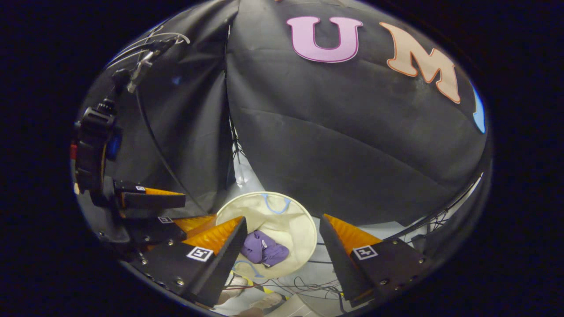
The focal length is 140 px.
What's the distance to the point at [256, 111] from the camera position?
Roughly 565 millimeters.
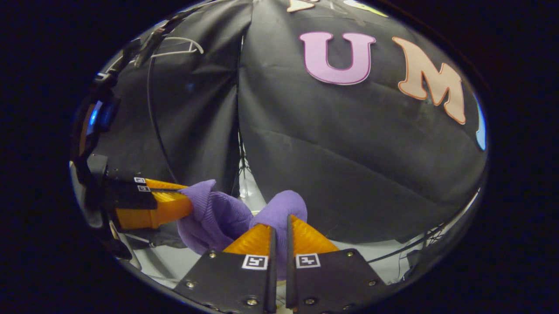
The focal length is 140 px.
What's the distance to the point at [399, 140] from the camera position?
Roughly 328 millimeters.
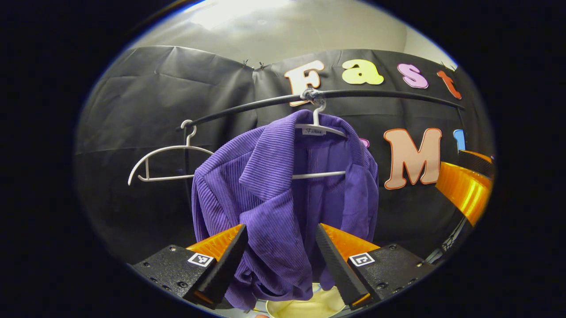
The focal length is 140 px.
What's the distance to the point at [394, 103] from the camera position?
Roughly 430 millimeters.
